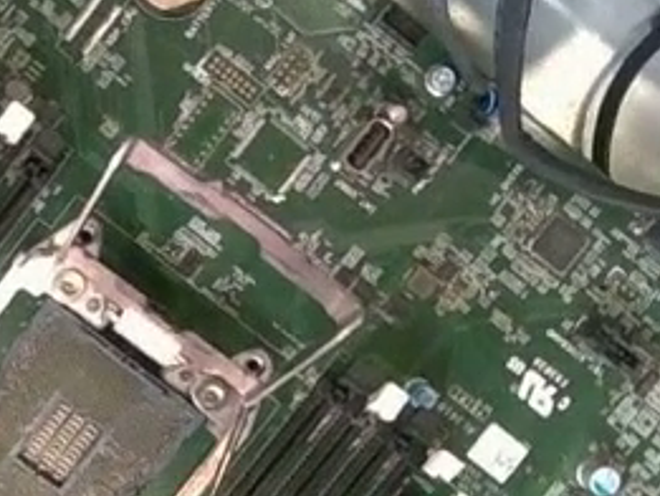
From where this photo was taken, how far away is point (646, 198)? 27.2cm
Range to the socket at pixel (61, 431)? 25.4cm
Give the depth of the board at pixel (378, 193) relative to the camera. 27.0cm
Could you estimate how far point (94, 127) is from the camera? 25.6cm
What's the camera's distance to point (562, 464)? 28.1cm
